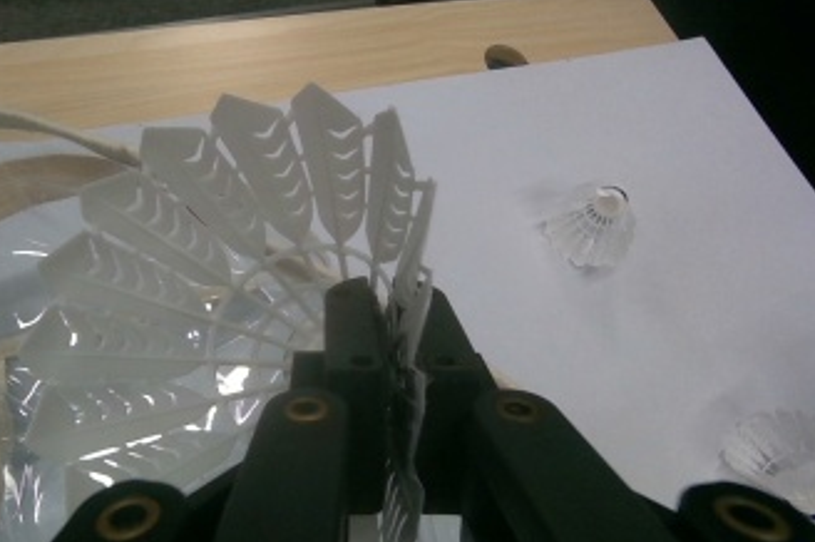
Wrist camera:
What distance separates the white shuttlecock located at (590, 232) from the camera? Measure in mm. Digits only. 435
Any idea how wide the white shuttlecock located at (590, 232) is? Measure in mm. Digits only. 70
